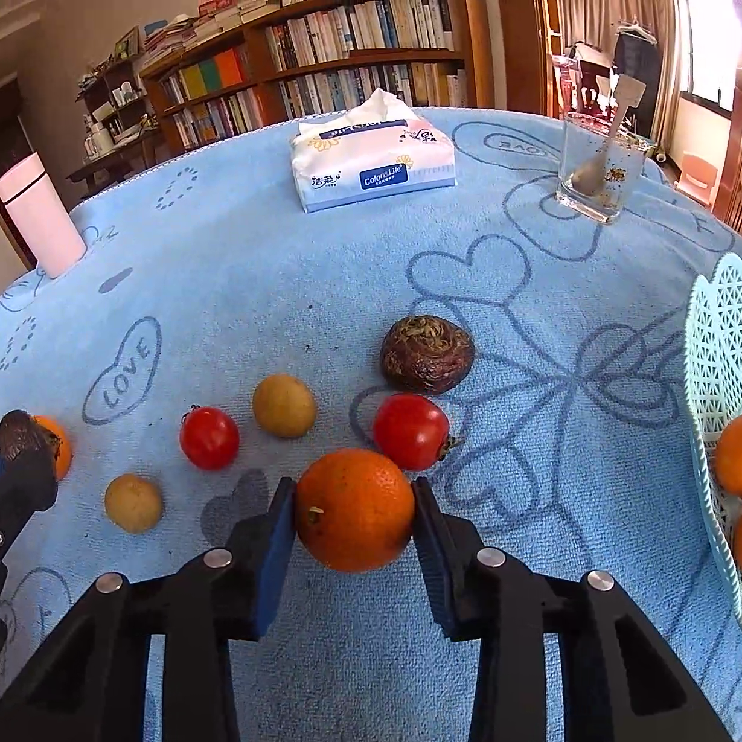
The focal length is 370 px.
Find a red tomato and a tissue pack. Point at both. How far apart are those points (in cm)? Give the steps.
Red tomato: pixel (209, 434), depth ≈ 14.2 cm
Tissue pack: pixel (377, 151), depth ≈ 23.3 cm
Difference in the image plane ≈ 21.1 cm
Depth difference = 23.3 - 14.2 = 9.1 cm
Distance = √(difference in the image plane² + depth difference²) = √(21.1² + 9.1²) = 23.0 cm
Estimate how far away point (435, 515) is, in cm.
9.5
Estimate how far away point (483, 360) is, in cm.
16.1
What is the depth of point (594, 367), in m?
0.148
